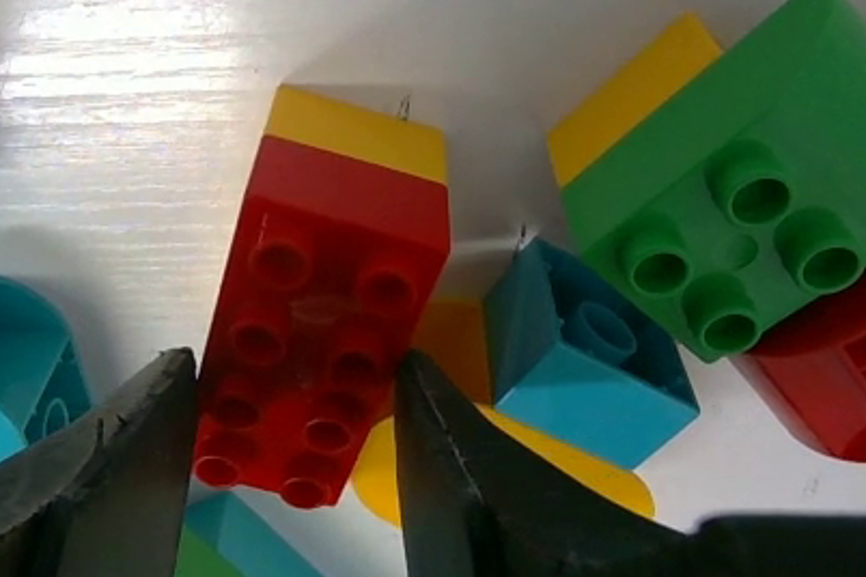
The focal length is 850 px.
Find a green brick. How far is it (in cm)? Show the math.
Pixel: (802, 158)
Endpoints: (685, 89), (845, 283)
Size in the image = √((845 − 685)² + (283 − 89)²) = 251 px
Physical size ≈ 3.5 cm
Depth = focal length × physical size ÷ size in the image = 850 × 3.5 ÷ 251 = 11.9 cm
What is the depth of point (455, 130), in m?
0.154
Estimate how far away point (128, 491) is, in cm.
9.8
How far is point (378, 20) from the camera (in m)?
0.143
